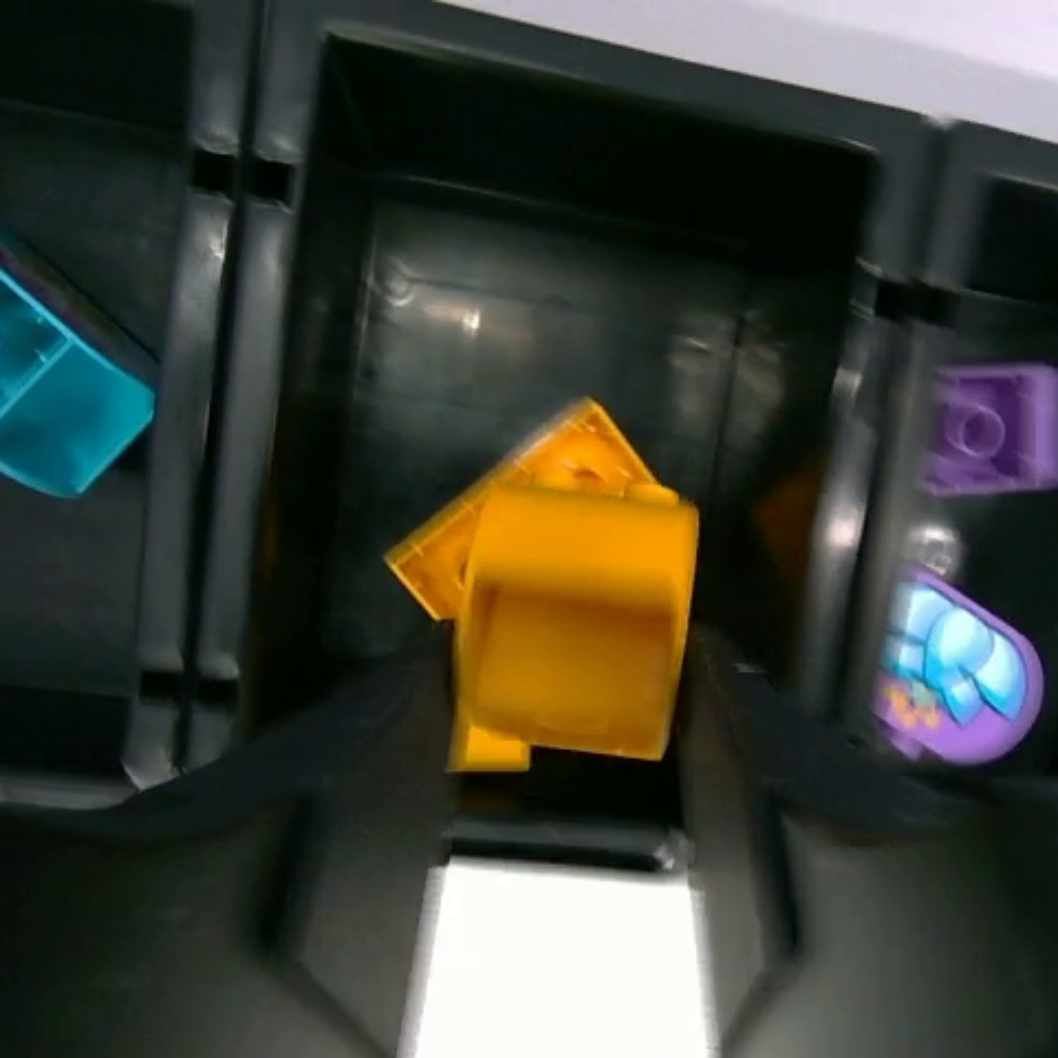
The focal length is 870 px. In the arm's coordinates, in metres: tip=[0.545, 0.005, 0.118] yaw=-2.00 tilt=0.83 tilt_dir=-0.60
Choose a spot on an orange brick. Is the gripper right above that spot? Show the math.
Orange brick: at (571, 618)
Going straight down, the gripper lands at: (568, 639)
Gap right in the image ≈ -0.003 m
Gap up in the image ≈ 0.007 m
Image right, in the arm's axes = (cos(yaw), sin(yaw)) = (cos(-2.00), sin(-2.00)) = (-0.416, -0.909)
Image up, in the arm's axes = (-sin(yaw), cos(yaw)) = (0.909, -0.416)
Move = gap right · image right + gap up · image up = -0.003 · (-0.416, -0.909) + 0.007 · (0.909, -0.416) = (0.008, 0.000) m
Goal = tip + move = (0.545, 0.005) + (0.008, 0.000) = (0.553, 0.005) m
Distance to move = √(0.008² + 0.000²) = 0.008 m
Lined up (within 0.02 m)? 0.008 < 0.02, so yes
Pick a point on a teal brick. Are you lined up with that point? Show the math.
Teal brick: at (14, 375)
Going straight down, the gripper lands at: (568, 639)
Gap right in the image ≈ -0.107 m
Gap up in the image ≈ 0.048 m
Image right, in the arm's axes = (cos(yaw), sin(yaw)) = (cos(-2.00), sin(-2.00)) = (-0.416, -0.909)
Image up, in the arm's axes = (-sin(yaw), cos(yaw)) = (0.909, -0.416)
Move = gap right · image right + gap up · image up = -0.107 · (-0.416, -0.909) + 0.048 · (0.909, -0.416) = (0.088, 0.077) m
Goal = tip + move = (0.545, 0.005) + (0.088, 0.077) = (0.633, 0.082) m
Distance to move = √(0.088² + 0.077²) = 0.117 m
Lined up (within 0.02 m)? 0.117 ≥ 0.02, so no
